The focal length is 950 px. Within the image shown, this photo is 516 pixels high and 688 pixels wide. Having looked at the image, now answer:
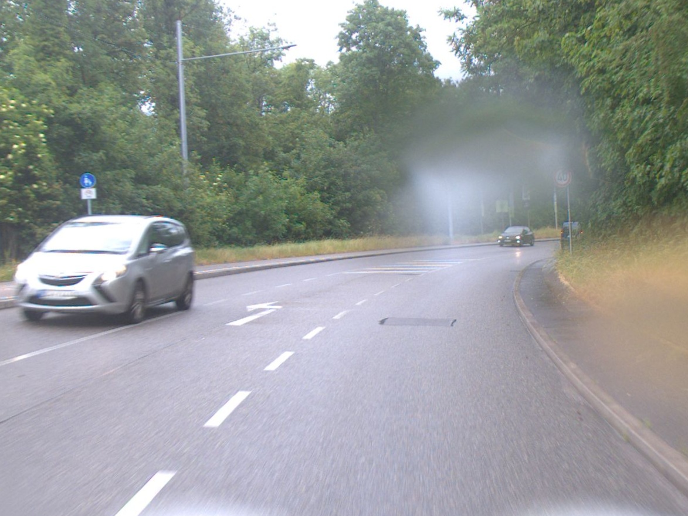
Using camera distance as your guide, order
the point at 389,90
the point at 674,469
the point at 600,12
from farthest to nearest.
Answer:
the point at 389,90
the point at 600,12
the point at 674,469

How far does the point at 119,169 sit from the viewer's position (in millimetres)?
35887

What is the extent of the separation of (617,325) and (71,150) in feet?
77.9

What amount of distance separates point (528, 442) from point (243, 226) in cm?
4763

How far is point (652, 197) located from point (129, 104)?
92.7 ft

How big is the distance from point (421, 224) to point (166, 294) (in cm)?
6441

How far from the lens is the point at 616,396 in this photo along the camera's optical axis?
834cm

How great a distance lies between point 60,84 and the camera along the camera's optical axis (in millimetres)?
33359

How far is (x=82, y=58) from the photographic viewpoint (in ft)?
133

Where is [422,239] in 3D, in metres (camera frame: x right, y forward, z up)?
(5.77, 69.10, 1.29)

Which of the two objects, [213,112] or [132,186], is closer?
[132,186]

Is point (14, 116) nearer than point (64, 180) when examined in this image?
Yes

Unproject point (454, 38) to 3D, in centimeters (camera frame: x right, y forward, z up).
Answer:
(266, 2261, 504)

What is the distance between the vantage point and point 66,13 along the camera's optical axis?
38.5 m

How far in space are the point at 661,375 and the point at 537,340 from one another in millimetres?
4338

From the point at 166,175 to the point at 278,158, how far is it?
3227 cm

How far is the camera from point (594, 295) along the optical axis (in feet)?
56.8

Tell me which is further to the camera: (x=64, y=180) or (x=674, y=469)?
(x=64, y=180)

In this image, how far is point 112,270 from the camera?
1489 cm

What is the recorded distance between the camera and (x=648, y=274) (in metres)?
15.8

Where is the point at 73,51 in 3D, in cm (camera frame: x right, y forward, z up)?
(-1151, 4065, 840)

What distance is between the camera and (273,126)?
231 ft

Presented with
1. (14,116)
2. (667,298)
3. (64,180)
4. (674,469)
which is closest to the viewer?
(674,469)
